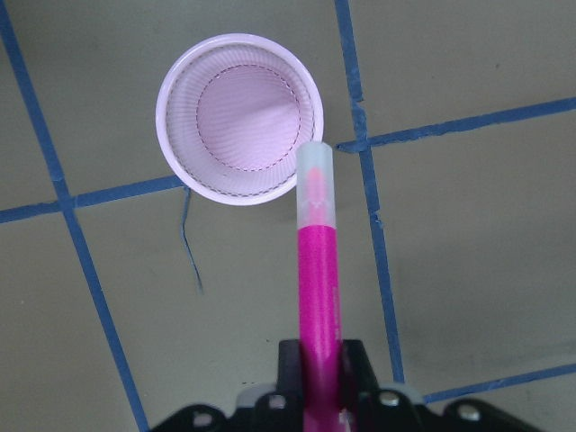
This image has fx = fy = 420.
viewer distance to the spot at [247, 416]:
4.5 in
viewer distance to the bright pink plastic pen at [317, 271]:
6.2 in
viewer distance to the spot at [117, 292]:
13.8 in
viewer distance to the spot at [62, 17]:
11.6 in
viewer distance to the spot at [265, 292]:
14.0 in
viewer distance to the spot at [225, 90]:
12.0 in
